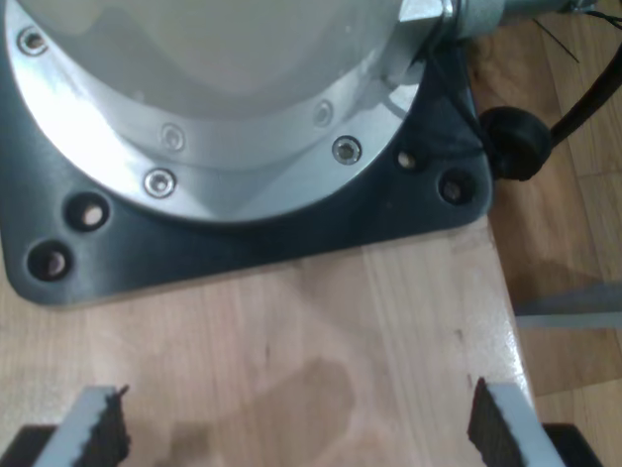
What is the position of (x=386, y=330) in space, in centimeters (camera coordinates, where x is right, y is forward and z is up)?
(2.3, 18.5, -3.0)

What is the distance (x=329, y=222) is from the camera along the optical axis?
6.64 inches

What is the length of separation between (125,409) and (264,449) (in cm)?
4.2

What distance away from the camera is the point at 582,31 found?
1079 millimetres

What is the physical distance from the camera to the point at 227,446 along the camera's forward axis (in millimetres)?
177

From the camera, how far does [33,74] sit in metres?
0.171

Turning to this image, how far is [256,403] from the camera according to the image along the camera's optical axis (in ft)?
0.587

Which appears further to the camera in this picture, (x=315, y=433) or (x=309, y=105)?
(x=315, y=433)

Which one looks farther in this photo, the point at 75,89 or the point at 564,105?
the point at 564,105

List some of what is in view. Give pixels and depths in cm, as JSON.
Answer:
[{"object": "black base plate", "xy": [432, 192], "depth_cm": 18.7}, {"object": "bare wooden counter", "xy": [293, 342], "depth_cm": 18.2}]

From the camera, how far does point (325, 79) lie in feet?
0.317

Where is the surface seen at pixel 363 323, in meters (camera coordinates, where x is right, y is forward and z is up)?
(0.016, 0.185, -0.028)

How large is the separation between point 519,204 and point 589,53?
1.001 ft

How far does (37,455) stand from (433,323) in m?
0.117

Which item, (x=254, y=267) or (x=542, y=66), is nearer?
(x=254, y=267)

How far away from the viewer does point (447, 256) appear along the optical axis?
190mm

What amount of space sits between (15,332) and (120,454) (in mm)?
69

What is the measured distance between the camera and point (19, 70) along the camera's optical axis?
16.9 centimetres
